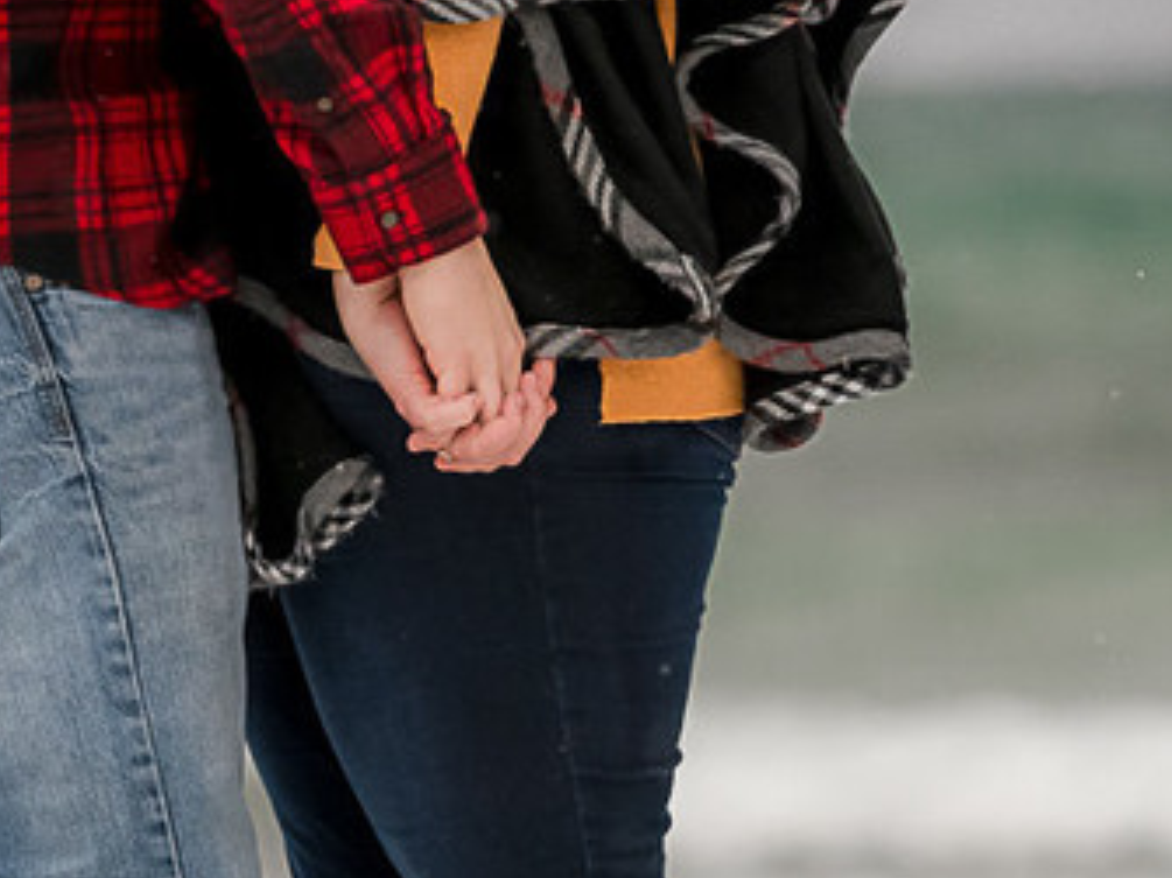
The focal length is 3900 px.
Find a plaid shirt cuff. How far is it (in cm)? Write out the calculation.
Pixel: (404, 211)
Endpoints: (330, 239), (474, 183)
Apparent span = √((474 − 330)² + (239 − 183)²) = 155 px
Physical span ≈ 9.8 cm
Distance from the camera = focal length × physical span / apparent span = 3900 × 9.8 / 155 = 246.6 cm
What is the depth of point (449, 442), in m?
2.578
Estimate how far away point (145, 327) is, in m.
2.548
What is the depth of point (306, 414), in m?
2.673
